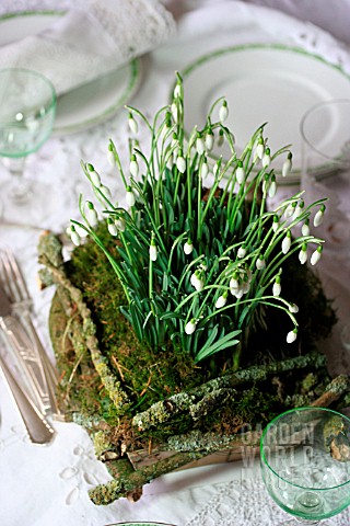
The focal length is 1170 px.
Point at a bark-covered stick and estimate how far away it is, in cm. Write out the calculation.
Pixel: (218, 384)
Edges: (132, 421), (323, 355)
Size in the image = √((323 - 132)² + (421 - 355)²) = 202 px
True size ≈ 12.6 cm
Distance from the camera = focal length × true size / size in the image = 1170 × 12.6 / 202 = 73.0 cm
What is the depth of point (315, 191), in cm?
91.8
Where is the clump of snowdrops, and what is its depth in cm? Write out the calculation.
Pixel: (199, 232)
Edges: (177, 75), (236, 366)
Size in the image = √((236 - 177)² + (366 - 75)²) = 297 px
True size ≈ 19.0 cm
Distance from the camera = focal length × true size / size in the image = 1170 × 19.0 / 297 = 74.8 cm
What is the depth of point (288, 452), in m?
0.753
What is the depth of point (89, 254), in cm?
83.2
